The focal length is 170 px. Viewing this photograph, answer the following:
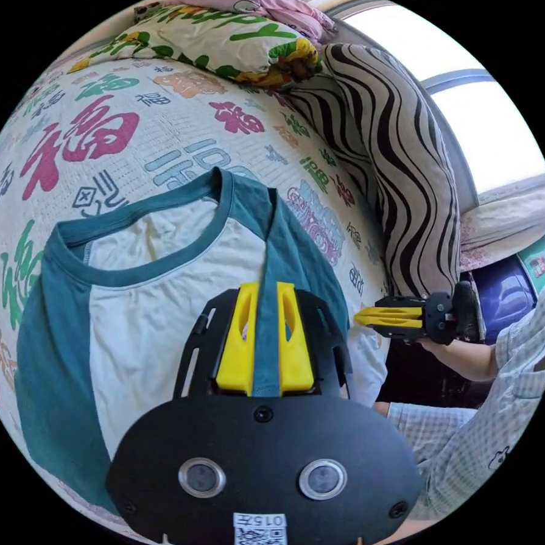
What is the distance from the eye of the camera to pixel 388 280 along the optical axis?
52.7 cm

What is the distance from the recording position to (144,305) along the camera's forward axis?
12.8 cm

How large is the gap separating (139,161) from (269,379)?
318 millimetres

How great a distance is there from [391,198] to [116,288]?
0.59 m

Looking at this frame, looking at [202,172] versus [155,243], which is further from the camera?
[202,172]

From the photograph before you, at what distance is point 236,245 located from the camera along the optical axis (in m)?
0.20

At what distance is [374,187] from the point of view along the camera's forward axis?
1.738ft

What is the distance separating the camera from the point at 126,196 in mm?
138

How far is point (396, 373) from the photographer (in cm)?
52.6

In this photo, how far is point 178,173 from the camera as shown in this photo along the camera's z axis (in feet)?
0.59

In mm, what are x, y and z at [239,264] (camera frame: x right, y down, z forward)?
(-39, -9, 197)

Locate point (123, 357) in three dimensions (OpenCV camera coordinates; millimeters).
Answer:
(-133, 75, 105)

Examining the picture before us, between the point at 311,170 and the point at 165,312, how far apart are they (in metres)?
0.43

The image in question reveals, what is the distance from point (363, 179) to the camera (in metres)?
0.54

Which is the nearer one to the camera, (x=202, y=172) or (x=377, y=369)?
(x=202, y=172)

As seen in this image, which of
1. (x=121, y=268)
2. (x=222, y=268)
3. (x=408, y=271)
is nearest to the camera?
(x=121, y=268)

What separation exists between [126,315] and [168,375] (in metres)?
0.07

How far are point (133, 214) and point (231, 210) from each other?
0.375 feet

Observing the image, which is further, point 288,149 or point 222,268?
point 288,149

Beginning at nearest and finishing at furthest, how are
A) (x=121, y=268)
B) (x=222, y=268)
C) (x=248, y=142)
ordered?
(x=121, y=268), (x=222, y=268), (x=248, y=142)

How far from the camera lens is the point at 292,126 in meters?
0.41

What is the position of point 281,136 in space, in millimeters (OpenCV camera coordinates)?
(23, -337, 349)

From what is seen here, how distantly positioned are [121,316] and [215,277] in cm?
10.3
